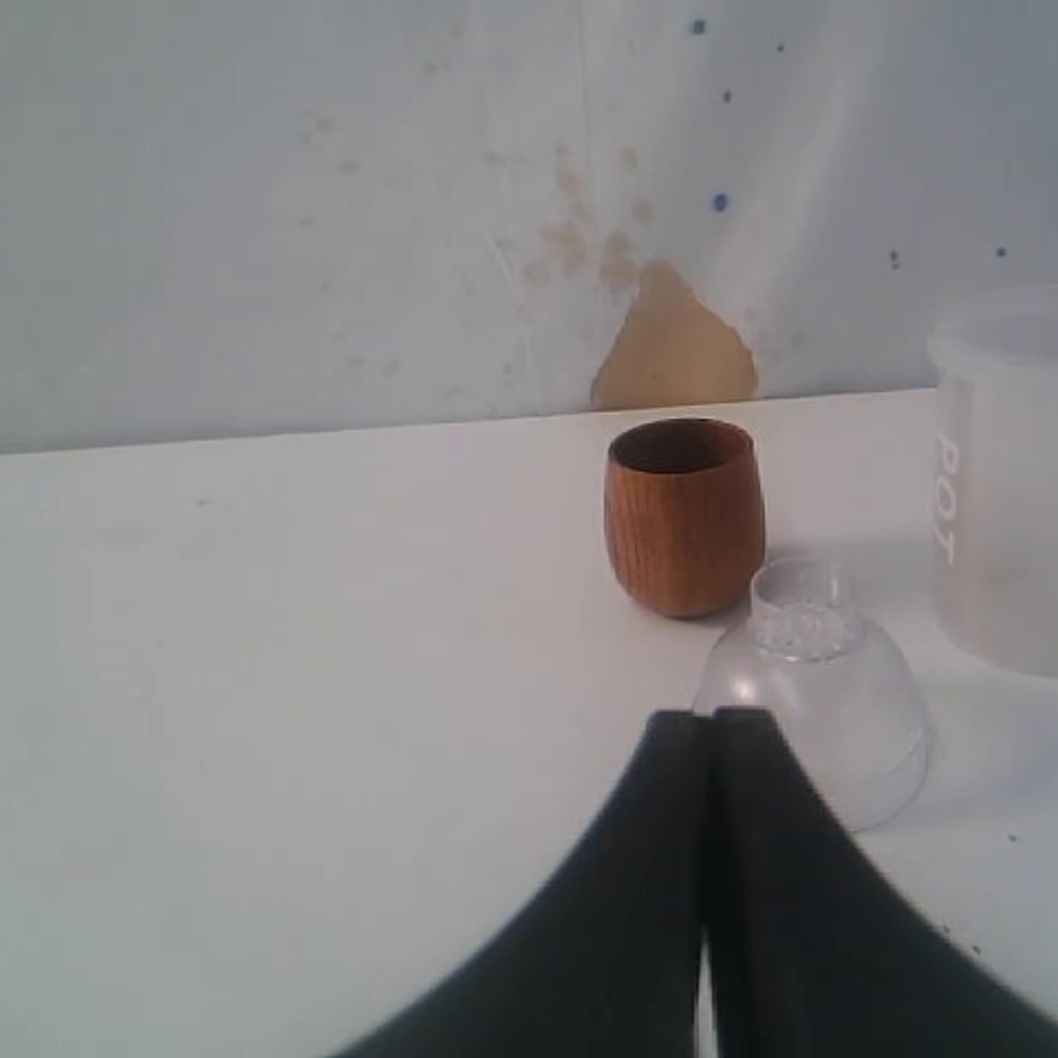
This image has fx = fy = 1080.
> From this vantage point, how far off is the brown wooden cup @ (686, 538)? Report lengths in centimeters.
about 47.4cm
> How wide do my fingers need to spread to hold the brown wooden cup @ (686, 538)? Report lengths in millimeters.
about 72mm
